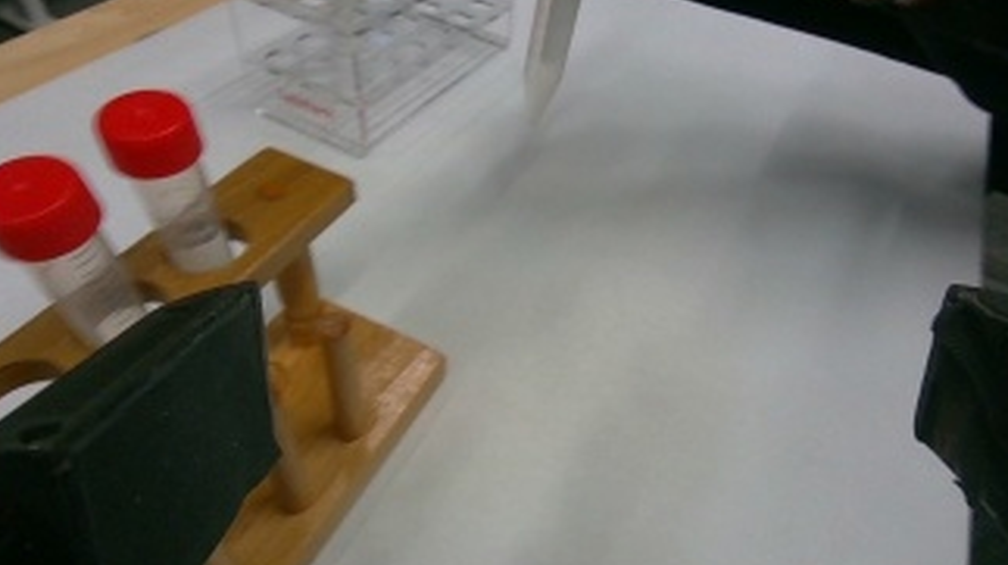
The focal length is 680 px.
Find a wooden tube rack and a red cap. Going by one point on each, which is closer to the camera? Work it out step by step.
Wooden tube rack: at (354, 376), depth ≈ 20.7 cm
Red cap: at (35, 210), depth ≈ 12.9 cm
Compare the depths: 12.9 < 20.7
Closer to the camera: red cap
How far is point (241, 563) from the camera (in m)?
0.199
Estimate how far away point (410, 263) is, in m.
0.311
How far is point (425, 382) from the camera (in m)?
0.250
